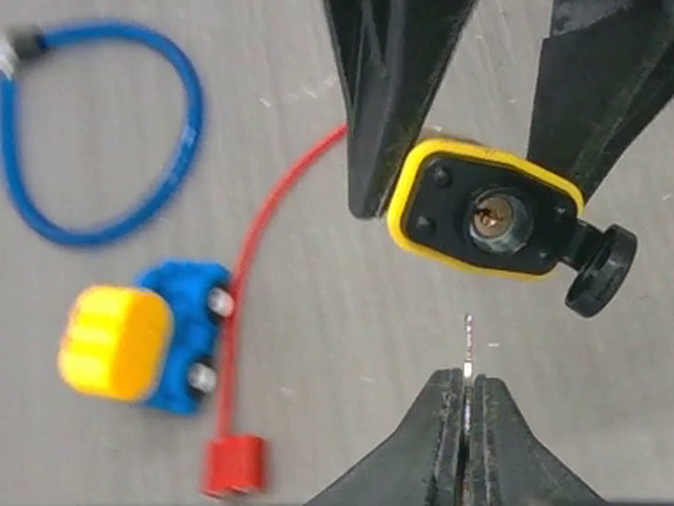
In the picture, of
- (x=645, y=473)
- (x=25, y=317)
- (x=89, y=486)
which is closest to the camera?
(x=645, y=473)

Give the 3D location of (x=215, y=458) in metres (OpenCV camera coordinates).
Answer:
(-0.068, 0.119, 0.446)

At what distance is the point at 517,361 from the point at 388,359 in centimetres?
7.7

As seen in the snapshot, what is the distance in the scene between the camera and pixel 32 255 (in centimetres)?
61.0

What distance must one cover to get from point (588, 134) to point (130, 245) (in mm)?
432

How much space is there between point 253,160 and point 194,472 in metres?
0.210

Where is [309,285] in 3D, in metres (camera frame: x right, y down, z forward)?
(-0.015, 0.021, 0.480)

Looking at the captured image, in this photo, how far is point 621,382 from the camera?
0.366 m

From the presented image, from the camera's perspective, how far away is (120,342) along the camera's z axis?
43.9 centimetres

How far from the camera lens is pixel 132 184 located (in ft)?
1.921

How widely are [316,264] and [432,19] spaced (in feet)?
1.089

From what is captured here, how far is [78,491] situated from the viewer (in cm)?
51.2

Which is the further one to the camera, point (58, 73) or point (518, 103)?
point (58, 73)

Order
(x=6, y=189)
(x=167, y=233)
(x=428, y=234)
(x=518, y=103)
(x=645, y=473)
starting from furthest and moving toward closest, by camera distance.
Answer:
(x=6, y=189) → (x=167, y=233) → (x=518, y=103) → (x=645, y=473) → (x=428, y=234)

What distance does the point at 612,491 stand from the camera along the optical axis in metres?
0.350

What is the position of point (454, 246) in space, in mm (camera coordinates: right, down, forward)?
(29, -1, 182)

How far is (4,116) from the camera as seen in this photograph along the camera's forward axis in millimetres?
672

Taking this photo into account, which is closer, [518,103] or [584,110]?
[584,110]

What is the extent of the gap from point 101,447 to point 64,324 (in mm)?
100

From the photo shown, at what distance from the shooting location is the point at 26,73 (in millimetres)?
689

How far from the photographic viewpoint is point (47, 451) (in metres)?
0.536

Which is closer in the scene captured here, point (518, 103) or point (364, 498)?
point (364, 498)

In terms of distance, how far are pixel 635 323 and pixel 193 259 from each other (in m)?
0.299
